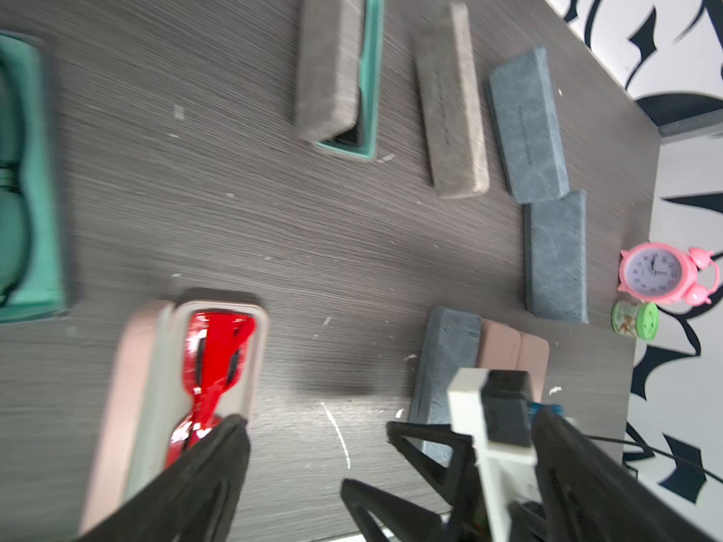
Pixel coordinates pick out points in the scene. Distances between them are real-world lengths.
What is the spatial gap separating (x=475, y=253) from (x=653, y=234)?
1.922 ft

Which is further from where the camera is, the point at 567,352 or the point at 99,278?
the point at 567,352

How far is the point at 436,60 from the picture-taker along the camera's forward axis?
0.974ft

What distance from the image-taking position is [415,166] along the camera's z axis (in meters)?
0.342

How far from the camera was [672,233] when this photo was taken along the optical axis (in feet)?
2.036

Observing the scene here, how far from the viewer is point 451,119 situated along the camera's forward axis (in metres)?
0.299

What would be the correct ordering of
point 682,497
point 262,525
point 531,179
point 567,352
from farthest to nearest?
point 682,497
point 567,352
point 531,179
point 262,525

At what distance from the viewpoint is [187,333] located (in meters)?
0.248

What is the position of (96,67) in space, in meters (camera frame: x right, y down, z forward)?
(-0.184, -0.134, 0.223)

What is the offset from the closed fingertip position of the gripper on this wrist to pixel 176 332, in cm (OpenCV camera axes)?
(-14.9, -0.4, 15.0)

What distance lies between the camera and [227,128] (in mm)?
259

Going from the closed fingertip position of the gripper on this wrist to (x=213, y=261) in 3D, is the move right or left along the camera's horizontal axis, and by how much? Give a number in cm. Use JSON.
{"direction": "left", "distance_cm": 12.8}

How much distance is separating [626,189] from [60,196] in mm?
825

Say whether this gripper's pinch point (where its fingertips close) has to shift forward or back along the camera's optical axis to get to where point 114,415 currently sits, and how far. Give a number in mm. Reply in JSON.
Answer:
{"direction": "forward", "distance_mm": 91}

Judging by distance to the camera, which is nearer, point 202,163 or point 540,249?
point 202,163

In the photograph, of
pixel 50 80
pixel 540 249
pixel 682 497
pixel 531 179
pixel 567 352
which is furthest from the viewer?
pixel 682 497

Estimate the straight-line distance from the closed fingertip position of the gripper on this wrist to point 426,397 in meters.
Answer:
0.259

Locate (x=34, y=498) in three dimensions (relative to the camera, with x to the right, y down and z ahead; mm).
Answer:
(-213, 139, 219)

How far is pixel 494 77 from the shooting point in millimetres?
366

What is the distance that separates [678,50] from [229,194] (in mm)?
820

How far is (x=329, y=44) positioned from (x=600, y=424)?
72.1cm

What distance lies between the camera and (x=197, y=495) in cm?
7.9

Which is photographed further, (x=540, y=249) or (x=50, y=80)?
(x=540, y=249)

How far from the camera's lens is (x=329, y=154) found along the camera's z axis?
29.7 cm

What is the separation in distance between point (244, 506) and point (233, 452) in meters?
0.245

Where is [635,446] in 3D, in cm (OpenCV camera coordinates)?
(59.7, 35.8, 62.6)

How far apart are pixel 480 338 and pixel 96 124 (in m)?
0.401
